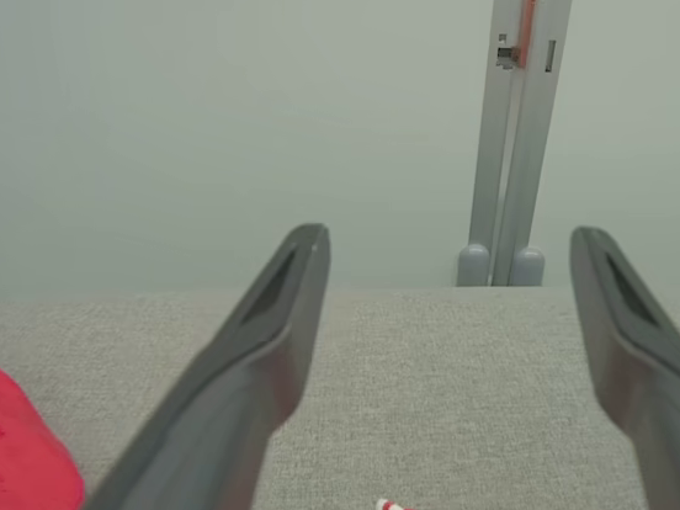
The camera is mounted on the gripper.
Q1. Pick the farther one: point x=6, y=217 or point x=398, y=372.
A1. Point x=6, y=217.

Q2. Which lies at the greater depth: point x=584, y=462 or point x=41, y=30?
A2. Point x=41, y=30.

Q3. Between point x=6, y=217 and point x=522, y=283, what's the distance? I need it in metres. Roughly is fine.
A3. Approximately 0.62 m.

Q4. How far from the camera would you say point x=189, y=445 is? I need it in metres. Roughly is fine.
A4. Approximately 0.07 m.

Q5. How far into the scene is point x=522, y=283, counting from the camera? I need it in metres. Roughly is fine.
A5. Approximately 0.76 m.

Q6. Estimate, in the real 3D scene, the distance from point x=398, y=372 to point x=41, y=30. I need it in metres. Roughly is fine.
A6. Approximately 0.52 m.

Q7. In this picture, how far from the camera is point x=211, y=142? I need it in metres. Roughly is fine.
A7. Approximately 0.69 m.

